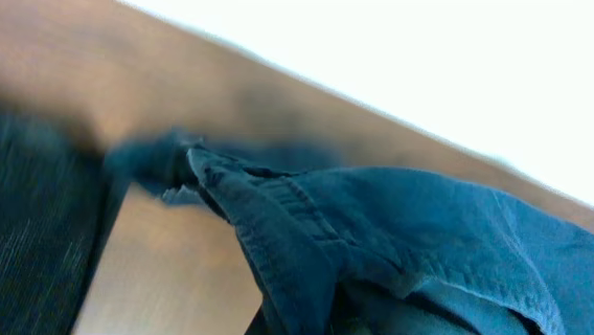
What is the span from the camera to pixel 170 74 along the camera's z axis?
51.2 cm

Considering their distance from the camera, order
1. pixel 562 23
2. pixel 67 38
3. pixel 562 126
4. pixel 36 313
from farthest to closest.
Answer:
1. pixel 562 126
2. pixel 67 38
3. pixel 562 23
4. pixel 36 313

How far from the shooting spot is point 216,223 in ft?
1.503

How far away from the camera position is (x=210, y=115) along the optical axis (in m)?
0.510

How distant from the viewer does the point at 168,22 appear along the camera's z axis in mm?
543

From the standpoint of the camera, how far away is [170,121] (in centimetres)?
48.6

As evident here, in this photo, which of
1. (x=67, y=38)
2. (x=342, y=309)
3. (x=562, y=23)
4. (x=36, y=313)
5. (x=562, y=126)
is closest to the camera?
(x=342, y=309)

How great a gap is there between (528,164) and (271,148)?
549mm

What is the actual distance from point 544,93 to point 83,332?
0.700 metres

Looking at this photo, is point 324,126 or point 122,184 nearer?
point 122,184

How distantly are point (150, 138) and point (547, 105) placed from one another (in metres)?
0.613

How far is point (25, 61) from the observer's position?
44.8 cm

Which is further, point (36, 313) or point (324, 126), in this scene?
point (324, 126)

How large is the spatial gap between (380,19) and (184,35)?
0.304 metres

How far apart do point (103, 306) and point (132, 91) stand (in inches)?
11.05

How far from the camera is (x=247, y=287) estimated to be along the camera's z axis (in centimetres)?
44.2

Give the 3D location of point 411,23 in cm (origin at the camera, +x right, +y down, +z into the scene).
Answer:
(15.8, -19.8, 46.3)

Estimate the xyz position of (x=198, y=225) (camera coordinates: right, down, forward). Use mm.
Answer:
(-129, 76, 449)

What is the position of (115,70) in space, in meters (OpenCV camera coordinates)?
(-0.256, -0.136, 0.486)

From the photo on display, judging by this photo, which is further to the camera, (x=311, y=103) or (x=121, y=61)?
(x=311, y=103)

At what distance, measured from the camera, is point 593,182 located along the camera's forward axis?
2.289 feet

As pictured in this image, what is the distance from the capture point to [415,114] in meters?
0.629

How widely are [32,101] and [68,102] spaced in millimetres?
38
